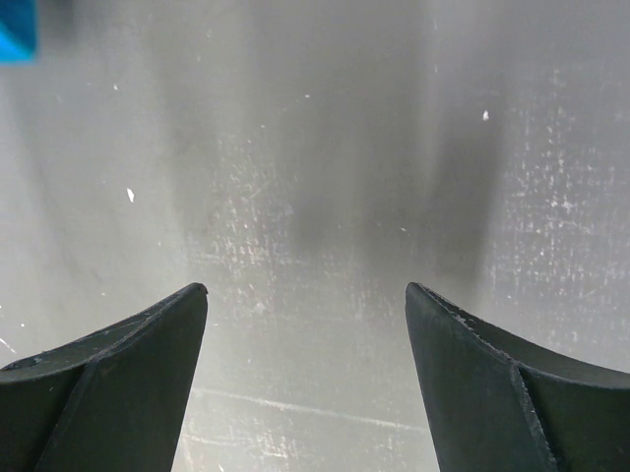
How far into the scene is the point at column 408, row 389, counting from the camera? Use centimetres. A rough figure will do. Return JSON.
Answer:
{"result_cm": 18}
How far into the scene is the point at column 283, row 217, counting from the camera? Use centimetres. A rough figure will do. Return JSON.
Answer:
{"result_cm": 18}
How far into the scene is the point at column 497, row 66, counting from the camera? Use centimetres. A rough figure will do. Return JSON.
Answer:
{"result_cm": 13}
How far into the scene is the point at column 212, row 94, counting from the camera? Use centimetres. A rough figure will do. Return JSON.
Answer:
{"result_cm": 17}
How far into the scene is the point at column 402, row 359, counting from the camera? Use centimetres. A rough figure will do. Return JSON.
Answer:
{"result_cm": 18}
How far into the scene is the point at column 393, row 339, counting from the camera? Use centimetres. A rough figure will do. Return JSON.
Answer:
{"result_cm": 18}
